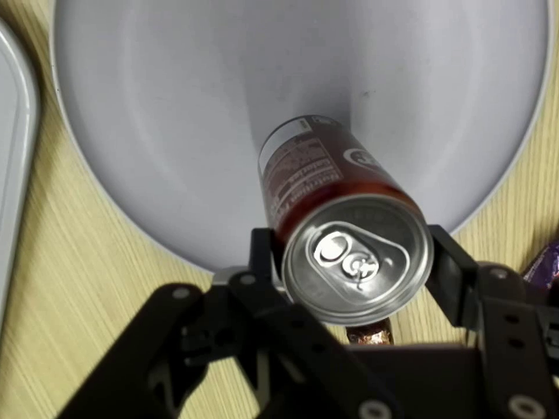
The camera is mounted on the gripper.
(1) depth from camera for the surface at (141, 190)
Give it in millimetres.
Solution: 273 mm
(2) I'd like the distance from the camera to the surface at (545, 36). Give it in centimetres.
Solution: 21.3 cm
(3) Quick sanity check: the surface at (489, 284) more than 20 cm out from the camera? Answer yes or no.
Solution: No
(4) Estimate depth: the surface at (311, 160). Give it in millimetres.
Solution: 167 mm
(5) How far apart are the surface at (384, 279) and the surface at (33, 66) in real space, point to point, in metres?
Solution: 0.236 m
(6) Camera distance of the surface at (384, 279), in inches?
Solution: 5.8 in
